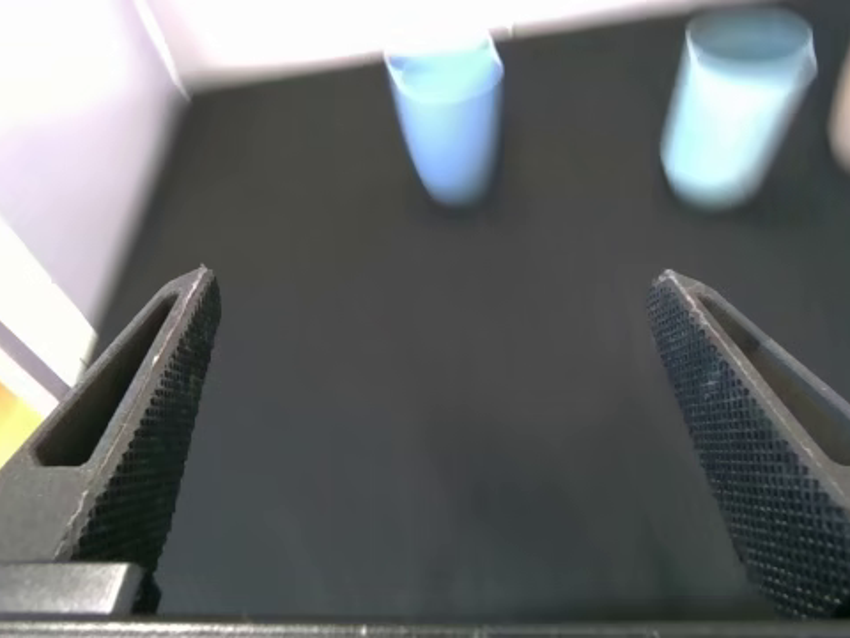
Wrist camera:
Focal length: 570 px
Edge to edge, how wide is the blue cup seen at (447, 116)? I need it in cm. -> About 7.2 centimeters, judging by the image.
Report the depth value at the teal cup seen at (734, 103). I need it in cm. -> It's about 36.0 centimeters away.
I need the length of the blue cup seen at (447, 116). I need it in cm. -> About 12.8 centimeters.
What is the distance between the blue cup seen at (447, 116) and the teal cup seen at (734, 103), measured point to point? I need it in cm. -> Close to 18.3 centimeters.
